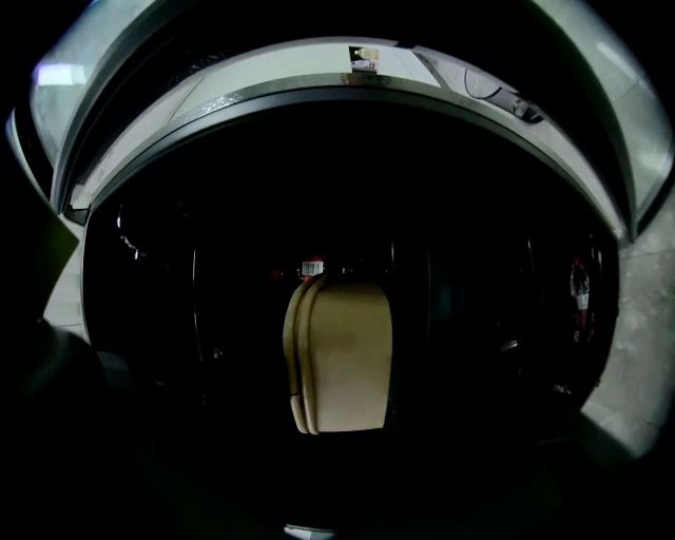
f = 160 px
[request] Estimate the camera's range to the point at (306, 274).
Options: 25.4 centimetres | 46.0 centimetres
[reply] 25.4 centimetres
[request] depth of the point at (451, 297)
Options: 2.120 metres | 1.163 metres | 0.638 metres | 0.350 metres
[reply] 0.350 metres
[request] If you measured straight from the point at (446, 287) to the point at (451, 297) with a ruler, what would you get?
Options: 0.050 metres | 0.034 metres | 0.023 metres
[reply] 0.034 metres
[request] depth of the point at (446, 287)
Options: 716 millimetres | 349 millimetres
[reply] 349 millimetres
